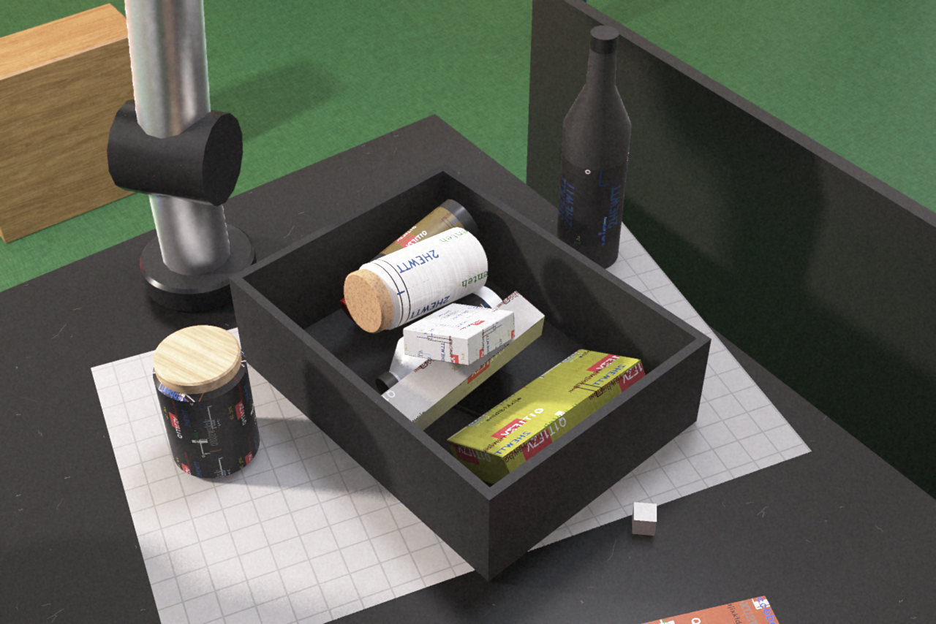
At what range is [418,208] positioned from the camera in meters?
1.43

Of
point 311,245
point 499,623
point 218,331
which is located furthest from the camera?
point 311,245

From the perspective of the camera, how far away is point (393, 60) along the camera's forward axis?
3050mm

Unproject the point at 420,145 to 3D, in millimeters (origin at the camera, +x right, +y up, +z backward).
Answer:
(-64, 226, -1669)

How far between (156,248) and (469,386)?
0.45 metres

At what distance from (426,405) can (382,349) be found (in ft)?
0.61

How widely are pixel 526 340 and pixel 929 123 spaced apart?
6.280 ft

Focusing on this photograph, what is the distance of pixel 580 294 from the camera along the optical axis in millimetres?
1331

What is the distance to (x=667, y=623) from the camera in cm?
108.6

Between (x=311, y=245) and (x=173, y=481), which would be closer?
(x=173, y=481)

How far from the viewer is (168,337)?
3.914ft

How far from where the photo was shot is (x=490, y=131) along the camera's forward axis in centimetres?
282.0

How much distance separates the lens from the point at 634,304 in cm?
126.6

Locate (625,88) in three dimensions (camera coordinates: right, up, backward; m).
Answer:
(0.211, 0.299, -1.646)

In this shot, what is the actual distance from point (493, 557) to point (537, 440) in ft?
0.40

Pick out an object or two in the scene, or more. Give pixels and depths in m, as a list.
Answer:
- box [458,380]: 1.218 m

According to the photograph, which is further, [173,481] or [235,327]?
[235,327]

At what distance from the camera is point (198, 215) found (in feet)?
4.49
